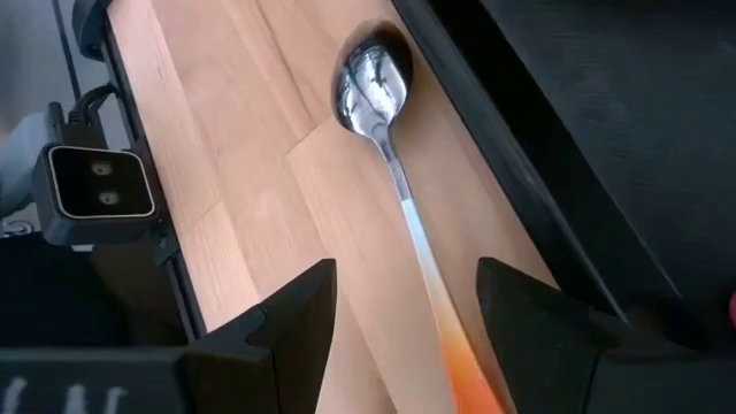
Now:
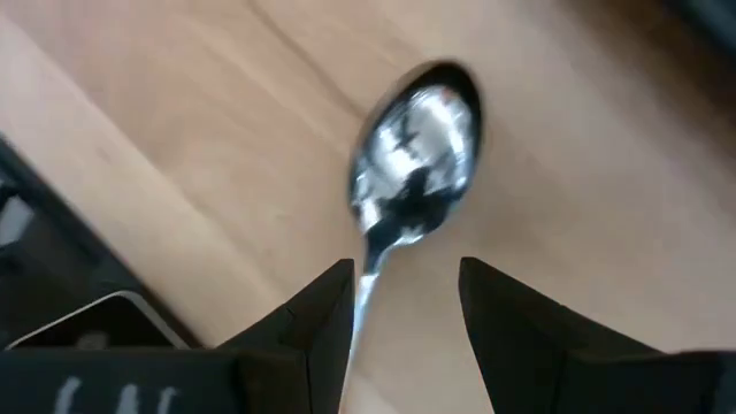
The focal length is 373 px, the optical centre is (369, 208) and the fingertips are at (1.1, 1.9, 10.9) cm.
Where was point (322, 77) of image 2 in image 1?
[273, 38]
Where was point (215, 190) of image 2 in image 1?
[203, 103]
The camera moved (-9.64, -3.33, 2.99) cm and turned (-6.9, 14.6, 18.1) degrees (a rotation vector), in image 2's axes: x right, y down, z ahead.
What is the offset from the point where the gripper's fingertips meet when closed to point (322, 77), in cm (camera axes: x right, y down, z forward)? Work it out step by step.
In image 1: (273, 38)
Lens distortion: small
Corrected for the turn = (273, 38) rotated by (6.9, -14.6, -18.1) degrees = (84, 17)
Parallax in x = 84 - 322 = -238 px
Pixels from centre = 84 - 369 = -285 px
Depth = (focal length * move right - pixels from centre * move ahead) / parallax = (373 * (-9.64) - (-285) * 2.99) / (-238) = (-3595.72 - (-852.15)) / (-238) = -2743.57 / (-238) = 11.5 cm
Right of the camera = (x - centre x) * depth / focal length = (322 - 369) * 11.5 / 373 = -1.4 cm
Down from the camera = (y - centre y) * depth / focal length = (77 - 208) * 11.5 / 373 = -4.0 cm
Offset = (right, down, depth) - fingertips = (-1.4, -4.0, 11.5) - (1.1, 1.9, 10.9) = (-2.5, -5.9, 0.6) cm
Is that point where the fingertips would close? no
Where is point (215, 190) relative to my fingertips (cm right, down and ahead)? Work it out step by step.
In image 1: (203, 103)
Lens distortion: small
Corrected for the turn = (203, 103) rotated by (6.9, -14.6, -18.1) degrees = (23, 117)
Parallax in x = 23 - 215 = -192 px
Pixels from centre = 23 - 369 = -346 px
Depth = (focal length * move right - pixels from centre * move ahead) / parallax = (373 * (-9.64) - (-346) * 2.99) / (-192) = (-3595.72 - (-1034.54)) / (-192) = -2561.18 / (-192) = 13.3 cm
Right of the camera = (x - centre x) * depth / focal length = (215 - 369) * 13.3 / 373 = -5.5 cm
Down from the camera = (y - centre y) * depth / focal length = (190 - 208) * 13.3 / 373 = -0.6 cm
Offset = (right, down, depth) - fingertips = (-5.5, -0.6, 13.3) - (1.1, 1.9, 10.9) = (-6.6, -2.5, 2.4) cm
Is that point where the fingertips would close? no
